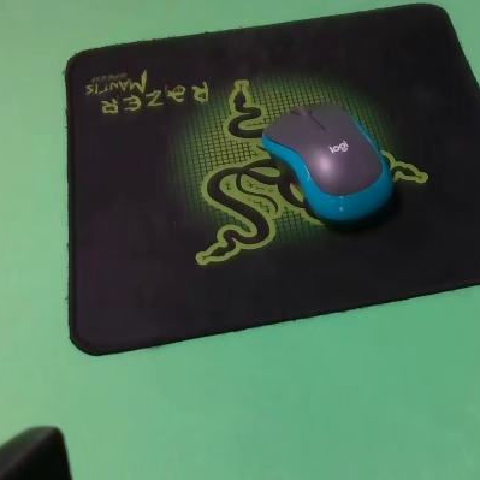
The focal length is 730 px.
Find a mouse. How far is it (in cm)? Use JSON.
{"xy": [337, 163], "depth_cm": 41.6}
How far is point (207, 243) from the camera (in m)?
0.43
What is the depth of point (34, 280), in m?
0.41
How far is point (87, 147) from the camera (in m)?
0.47
